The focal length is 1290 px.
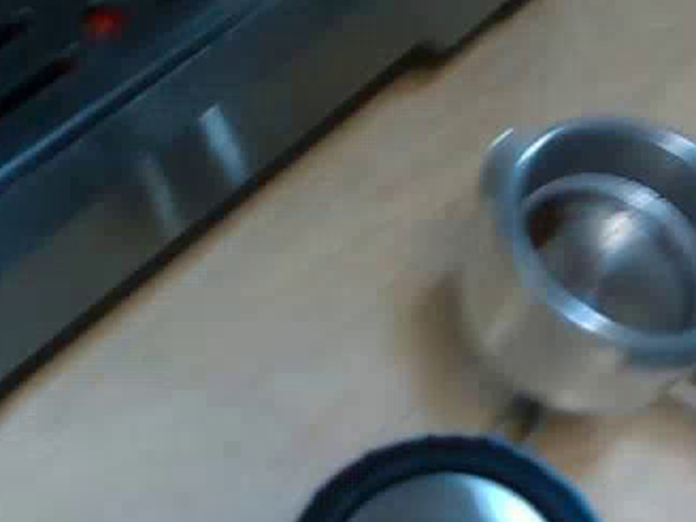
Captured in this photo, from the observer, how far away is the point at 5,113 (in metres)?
0.292

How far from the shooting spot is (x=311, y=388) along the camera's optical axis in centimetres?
32.1

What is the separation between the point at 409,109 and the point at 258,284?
0.250 ft

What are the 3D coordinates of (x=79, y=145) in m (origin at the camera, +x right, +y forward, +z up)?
(-0.058, 0.287, 0.025)

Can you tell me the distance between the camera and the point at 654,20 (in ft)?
1.347

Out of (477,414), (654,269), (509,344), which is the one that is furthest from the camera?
(477,414)

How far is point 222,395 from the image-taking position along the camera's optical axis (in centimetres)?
31.7

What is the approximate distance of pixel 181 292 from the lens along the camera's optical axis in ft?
1.096

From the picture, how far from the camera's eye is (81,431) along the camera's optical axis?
12.13 inches

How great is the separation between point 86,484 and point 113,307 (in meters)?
0.050

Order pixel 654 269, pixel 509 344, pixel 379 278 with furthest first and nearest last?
pixel 379 278, pixel 654 269, pixel 509 344

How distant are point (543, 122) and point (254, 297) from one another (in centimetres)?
10.6

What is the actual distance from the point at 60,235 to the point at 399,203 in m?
0.108

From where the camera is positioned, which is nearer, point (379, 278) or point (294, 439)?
point (294, 439)

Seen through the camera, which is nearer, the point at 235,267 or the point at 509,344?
the point at 509,344

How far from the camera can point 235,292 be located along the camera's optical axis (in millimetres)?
336

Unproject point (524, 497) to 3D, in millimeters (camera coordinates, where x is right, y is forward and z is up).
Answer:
(13, 94, -18)

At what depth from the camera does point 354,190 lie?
0.359 meters

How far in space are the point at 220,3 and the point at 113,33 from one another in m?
0.027

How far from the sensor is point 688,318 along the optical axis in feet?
0.928

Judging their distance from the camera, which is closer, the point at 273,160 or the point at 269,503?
the point at 269,503

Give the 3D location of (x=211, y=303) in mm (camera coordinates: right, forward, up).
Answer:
(-35, 333, -11)

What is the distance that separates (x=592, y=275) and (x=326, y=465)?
0.256 feet
